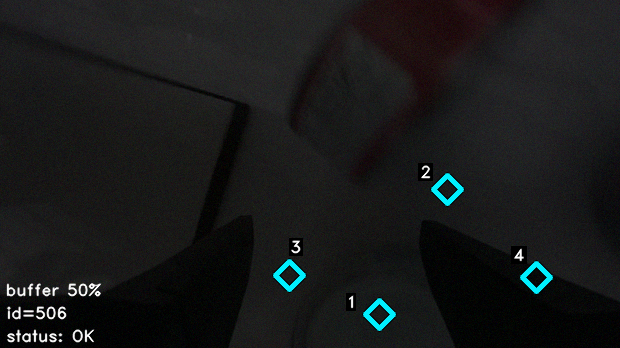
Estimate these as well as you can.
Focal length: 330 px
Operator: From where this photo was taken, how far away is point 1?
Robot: I'd estimate 14 cm.
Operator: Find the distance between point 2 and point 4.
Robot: It comes to 9 cm.
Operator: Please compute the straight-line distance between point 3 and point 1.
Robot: Approximately 6 cm.
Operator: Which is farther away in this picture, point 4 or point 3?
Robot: That would be point 3.
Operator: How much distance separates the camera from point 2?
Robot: Its depth is about 16 cm.
